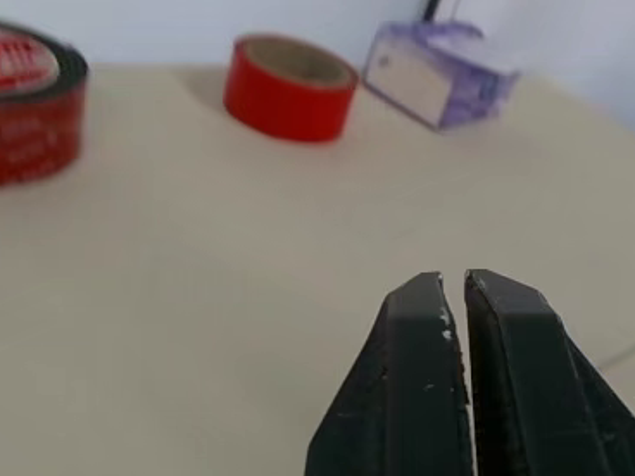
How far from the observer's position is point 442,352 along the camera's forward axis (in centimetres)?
7.1

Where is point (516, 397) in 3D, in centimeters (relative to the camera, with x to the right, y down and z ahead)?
(2.0, 1.6, 6.5)

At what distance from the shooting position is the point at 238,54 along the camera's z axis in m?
0.51

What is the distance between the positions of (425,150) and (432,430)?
513mm

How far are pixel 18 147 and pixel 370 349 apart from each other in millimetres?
349

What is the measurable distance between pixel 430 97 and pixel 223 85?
7.02 inches

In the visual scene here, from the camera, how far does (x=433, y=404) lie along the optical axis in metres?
0.07

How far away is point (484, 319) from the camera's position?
79 mm

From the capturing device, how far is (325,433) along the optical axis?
0.07 m

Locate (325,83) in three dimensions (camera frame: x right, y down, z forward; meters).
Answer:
(0.007, -0.120, 0.533)

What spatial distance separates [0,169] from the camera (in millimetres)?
376

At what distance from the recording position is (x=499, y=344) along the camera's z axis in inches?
2.83

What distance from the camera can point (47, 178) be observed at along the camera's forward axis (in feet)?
1.30

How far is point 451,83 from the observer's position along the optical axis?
58.1 centimetres

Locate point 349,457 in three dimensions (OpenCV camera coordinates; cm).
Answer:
(0.3, 2.1, 6.4)
